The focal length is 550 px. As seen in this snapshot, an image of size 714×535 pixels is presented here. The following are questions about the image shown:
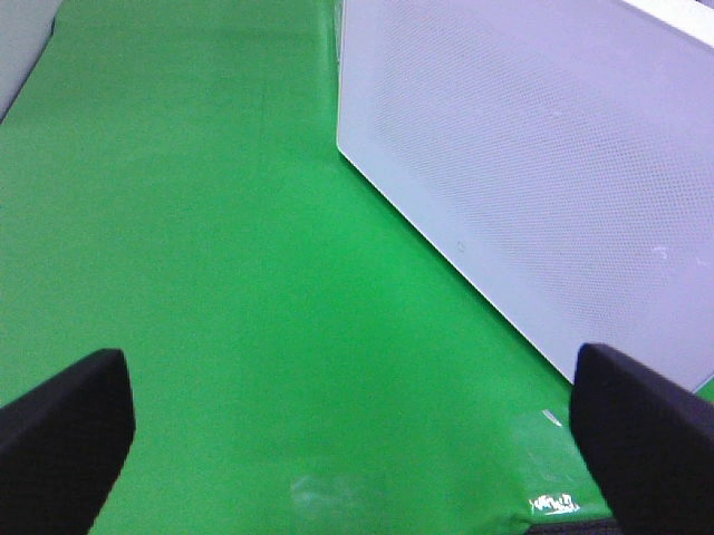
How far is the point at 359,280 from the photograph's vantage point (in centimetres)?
45.7

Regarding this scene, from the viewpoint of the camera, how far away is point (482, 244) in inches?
16.45

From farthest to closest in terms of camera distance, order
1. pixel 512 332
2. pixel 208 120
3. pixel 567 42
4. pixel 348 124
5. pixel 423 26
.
pixel 208 120
pixel 348 124
pixel 512 332
pixel 423 26
pixel 567 42

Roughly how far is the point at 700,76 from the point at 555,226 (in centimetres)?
12.6

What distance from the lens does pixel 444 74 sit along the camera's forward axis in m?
0.375

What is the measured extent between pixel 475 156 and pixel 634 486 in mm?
302

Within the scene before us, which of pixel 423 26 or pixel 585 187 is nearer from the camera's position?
pixel 585 187

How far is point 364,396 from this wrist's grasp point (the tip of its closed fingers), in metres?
0.279

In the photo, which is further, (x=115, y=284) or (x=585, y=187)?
(x=115, y=284)

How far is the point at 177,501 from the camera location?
339 millimetres

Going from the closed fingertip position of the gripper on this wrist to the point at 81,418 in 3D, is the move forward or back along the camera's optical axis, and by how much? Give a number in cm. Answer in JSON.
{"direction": "back", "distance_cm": 2.2}

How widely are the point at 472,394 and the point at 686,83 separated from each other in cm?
24.1

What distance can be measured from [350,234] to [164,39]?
40.6 centimetres

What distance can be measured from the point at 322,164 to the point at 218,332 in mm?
213

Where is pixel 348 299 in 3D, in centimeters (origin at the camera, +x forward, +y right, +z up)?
(44.4, -0.5, -4.5)

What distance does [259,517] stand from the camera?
33.4 cm

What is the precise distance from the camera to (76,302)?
0.431 m

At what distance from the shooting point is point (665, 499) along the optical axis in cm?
9.1

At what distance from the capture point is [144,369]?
15.57 inches

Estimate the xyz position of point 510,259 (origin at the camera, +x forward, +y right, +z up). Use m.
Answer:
(0.396, 0.112, -0.011)

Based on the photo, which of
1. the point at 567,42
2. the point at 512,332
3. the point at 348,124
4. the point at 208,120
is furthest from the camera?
the point at 208,120

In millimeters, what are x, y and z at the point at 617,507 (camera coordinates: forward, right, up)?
(106, 50, -51)

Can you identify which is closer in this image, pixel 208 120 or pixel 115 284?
pixel 115 284

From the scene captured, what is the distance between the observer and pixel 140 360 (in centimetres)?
40.0

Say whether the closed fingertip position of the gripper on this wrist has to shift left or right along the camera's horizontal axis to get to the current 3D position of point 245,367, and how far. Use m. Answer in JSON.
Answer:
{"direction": "left", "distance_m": 0.079}

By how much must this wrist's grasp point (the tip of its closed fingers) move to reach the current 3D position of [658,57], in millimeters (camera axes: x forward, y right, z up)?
(128, 136, 115)
